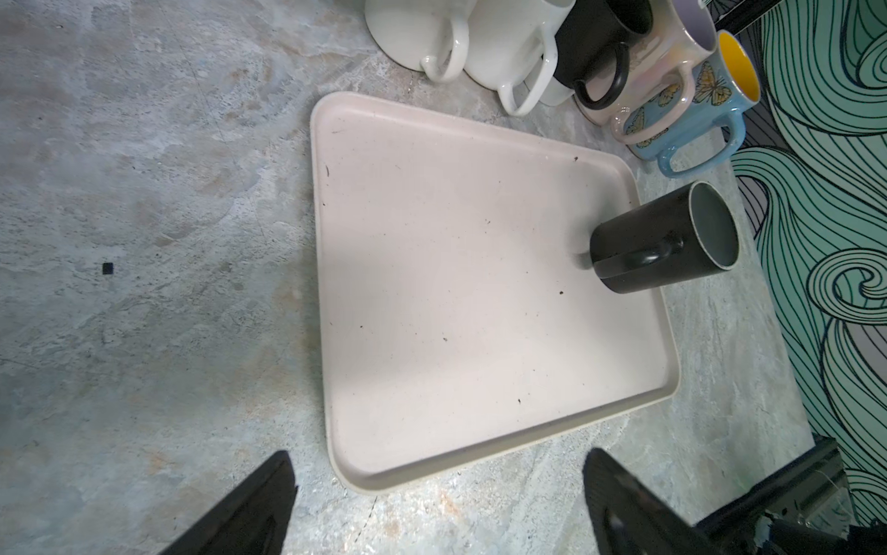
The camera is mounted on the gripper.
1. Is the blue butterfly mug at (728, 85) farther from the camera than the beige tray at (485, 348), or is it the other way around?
The blue butterfly mug
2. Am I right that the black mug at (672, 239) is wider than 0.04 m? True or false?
True
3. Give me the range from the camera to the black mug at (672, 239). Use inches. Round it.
Around 10 in
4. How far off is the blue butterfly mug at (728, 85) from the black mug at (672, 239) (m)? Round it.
Around 0.20 m
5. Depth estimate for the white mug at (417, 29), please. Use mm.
Around 249 mm
